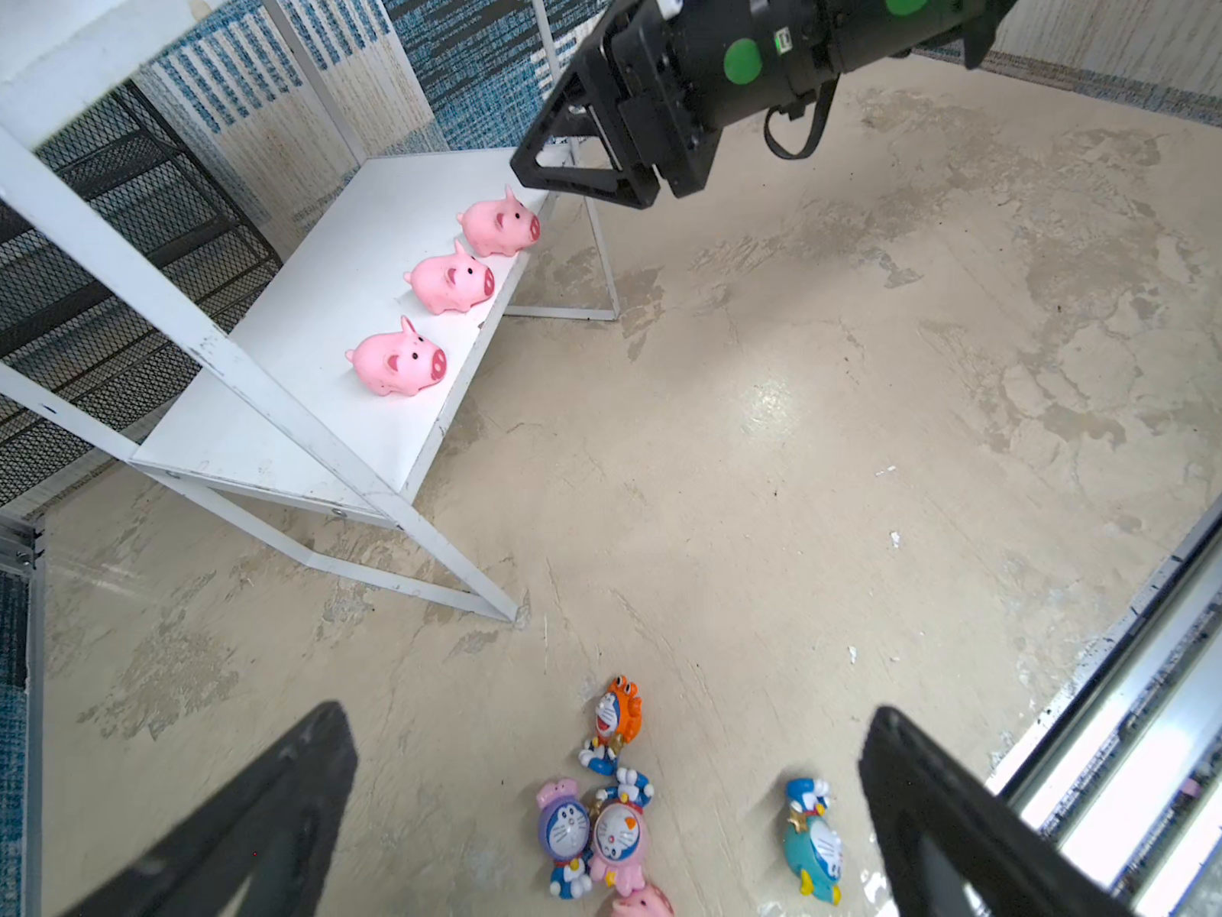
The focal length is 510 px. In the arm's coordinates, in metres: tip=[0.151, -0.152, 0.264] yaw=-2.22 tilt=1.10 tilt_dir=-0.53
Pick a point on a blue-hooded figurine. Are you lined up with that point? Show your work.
Blue-hooded figurine: pixel (816, 841)
Where the gripper would land if lowered straight down: (705, 804)
Error right in the image ≈ 0.055 m
Error up in the image ≈ -0.016 m
Image right, in the arm's axes = (cos(yaw), sin(yaw)) = (cos(-2.22), sin(-2.22)) = (-0.605, -0.797)
Image up, in the arm's axes = (-sin(yaw), cos(yaw)) = (0.797, -0.605)
Move = error right · image right + error up · image up = 0.055 · (-0.605, -0.797) + (-0.016) · (0.797, -0.605) = (-0.046, -0.034) m
Goal = tip + move = (0.151, -0.152) + (-0.046, -0.034) = (0.105, -0.186) m
Distance to move = √((-0.046)² + (-0.034)²) = 0.057 m
Lined up (within 0.02 m)? 0.057 ≥ 0.02, so no
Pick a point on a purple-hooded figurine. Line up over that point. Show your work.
Purple-hooded figurine: pixel (566, 830)
Where the gripper would land if lowered straight down: (705, 804)
Error right in the image ≈ -0.076 m
Error up in the image ≈ -0.011 m
Image right, in the arm's axes = (cos(yaw), sin(yaw)) = (cos(-2.22), sin(-2.22)) = (-0.605, -0.797)
Image up, in the arm's axes = (-sin(yaw), cos(yaw)) = (0.797, -0.605)
Move = error right · image right + error up · image up = -0.076 · (-0.605, -0.797) + (-0.011) · (0.797, -0.605) = (0.037, 0.067) m
Goal = tip + move = (0.151, -0.152) + (0.037, 0.067) = (0.188, -0.085) m
Distance to move = √(0.037² + 0.067²) = 0.077 m
Lined up before the move (within 0.02 m)? 0.077 ≥ 0.02, so no
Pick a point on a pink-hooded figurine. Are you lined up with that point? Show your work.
Pink-hooded figurine: pixel (619, 837)
Where the gripper would land if lowered straight down: (705, 804)
Error right in the image ≈ -0.046 m
Error up in the image ≈ -0.014 m
Image right, in the arm's axes = (cos(yaw), sin(yaw)) = (cos(-2.22), sin(-2.22)) = (-0.605, -0.797)
Image up, in the arm's axes = (-sin(yaw), cos(yaw)) = (0.797, -0.605)
Move = error right · image right + error up · image up = -0.046 · (-0.605, -0.797) + (-0.014) · (0.797, -0.605) = (0.017, 0.045) m
Goal = tip + move = (0.151, -0.152) + (0.017, 0.045) = (0.168, -0.107) m
Distance to move = √(0.017² + 0.045²) = 0.048 m
Lined up (within 0.02 m)? 0.048 ≥ 0.02, so no
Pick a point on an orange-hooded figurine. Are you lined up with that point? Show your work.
Orange-hooded figurine: pixel (617, 715)
Where the gripper would land if lowered straight down: (705, 804)
Error right in the image ≈ -0.046 m
Error up in the image ≈ 0.041 m
Image right, in the arm's axes = (cos(yaw), sin(yaw)) = (cos(-2.22), sin(-2.22)) = (-0.605, -0.797)
Image up, in the arm's axes = (-sin(yaw), cos(yaw)) = (0.797, -0.605)
Move = error right · image right + error up · image up = -0.046 · (-0.605, -0.797) + 0.041 · (0.797, -0.605) = (0.061, 0.012) m
Goal = tip + move = (0.151, -0.152) + (0.061, 0.012) = (0.212, -0.140) m
Distance to move = √(0.061² + 0.012²) = 0.062 m
Lined up (within 0.02 m)? 0.062 ≥ 0.02, so no
